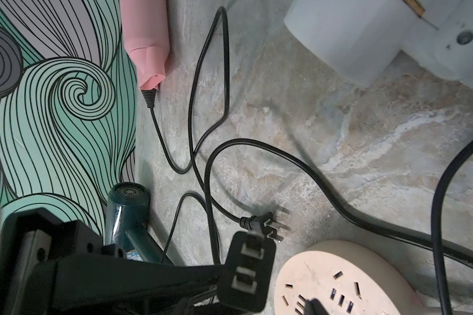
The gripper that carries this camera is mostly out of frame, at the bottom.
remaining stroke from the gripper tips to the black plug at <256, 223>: 13 cm
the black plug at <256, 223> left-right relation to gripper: Right
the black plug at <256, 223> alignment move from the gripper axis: 1 cm to the right, 6 cm down
